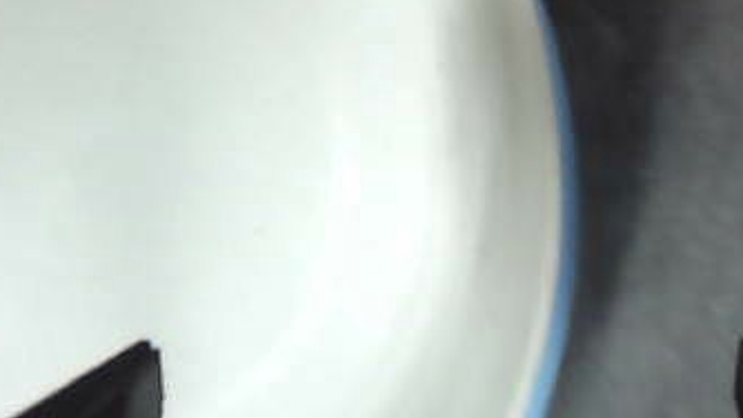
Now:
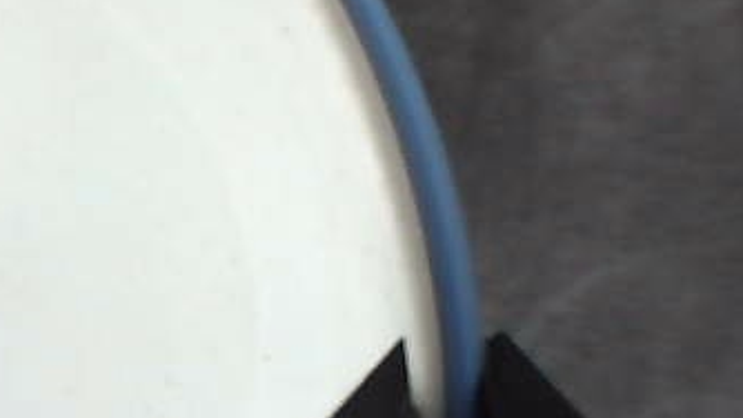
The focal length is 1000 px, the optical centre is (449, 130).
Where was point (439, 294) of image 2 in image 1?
moved
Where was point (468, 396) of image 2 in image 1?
on the gripper
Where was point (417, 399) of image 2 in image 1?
on the gripper
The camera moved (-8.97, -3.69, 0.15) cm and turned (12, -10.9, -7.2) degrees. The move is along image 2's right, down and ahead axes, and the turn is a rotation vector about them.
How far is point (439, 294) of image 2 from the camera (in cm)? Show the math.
In image 1: it moved, so can't triangulate
Depth by eye: about 11.2 cm
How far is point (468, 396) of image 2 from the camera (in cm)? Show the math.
In image 1: it moves with the camera, so can't triangulate
Depth by eye: about 10.7 cm
